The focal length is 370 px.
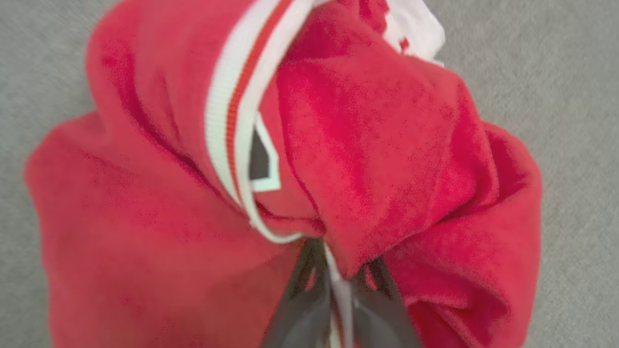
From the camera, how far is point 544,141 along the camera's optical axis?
0.610 feet

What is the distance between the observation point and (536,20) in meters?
0.194

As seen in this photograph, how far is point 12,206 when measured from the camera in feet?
0.536

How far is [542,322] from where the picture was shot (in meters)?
0.176

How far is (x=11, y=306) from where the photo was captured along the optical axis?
157 millimetres

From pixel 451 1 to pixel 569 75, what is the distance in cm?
7.9

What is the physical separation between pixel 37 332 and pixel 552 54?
0.279 meters

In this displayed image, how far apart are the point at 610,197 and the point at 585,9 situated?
0.111 meters

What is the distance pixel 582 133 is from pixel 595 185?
30 mm

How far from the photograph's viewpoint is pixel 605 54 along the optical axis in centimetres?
19.8

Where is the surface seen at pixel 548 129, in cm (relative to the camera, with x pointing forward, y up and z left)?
(18.7, 2.4, -12.8)

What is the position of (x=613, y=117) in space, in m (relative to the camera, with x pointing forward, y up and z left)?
(0.194, 0.033, -0.173)

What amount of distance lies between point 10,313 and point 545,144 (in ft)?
0.848

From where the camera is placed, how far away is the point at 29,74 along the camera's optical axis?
17.4 centimetres

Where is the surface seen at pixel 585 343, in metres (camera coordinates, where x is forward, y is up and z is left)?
(0.177, -0.089, -0.144)

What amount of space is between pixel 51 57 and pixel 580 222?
0.894ft

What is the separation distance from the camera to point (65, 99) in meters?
0.172

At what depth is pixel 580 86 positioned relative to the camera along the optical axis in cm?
19.4
